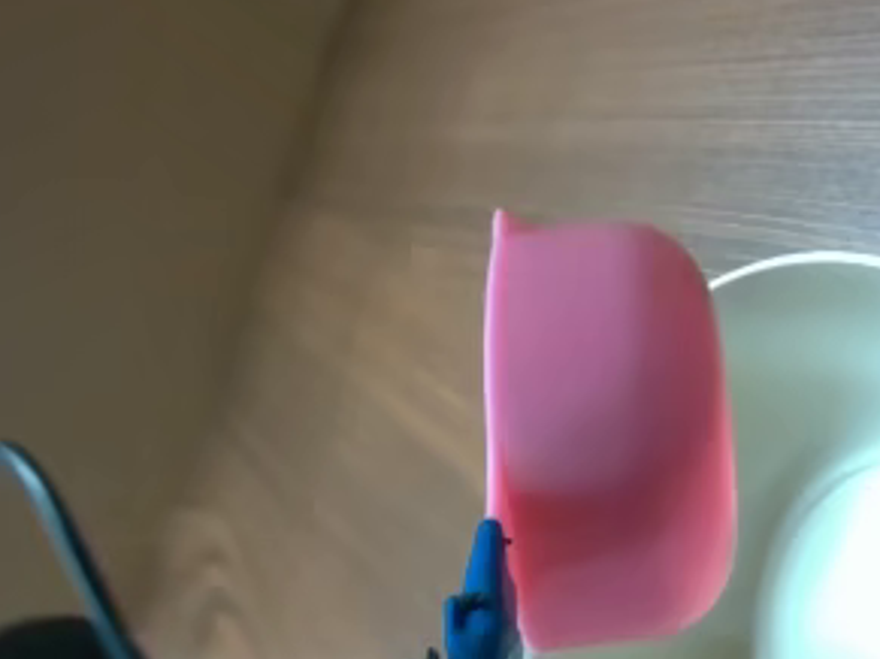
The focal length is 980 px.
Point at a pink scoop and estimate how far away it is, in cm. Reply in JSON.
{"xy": [612, 482], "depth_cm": 13.2}
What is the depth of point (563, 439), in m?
0.132
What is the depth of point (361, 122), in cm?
78.6
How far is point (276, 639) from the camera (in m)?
0.679
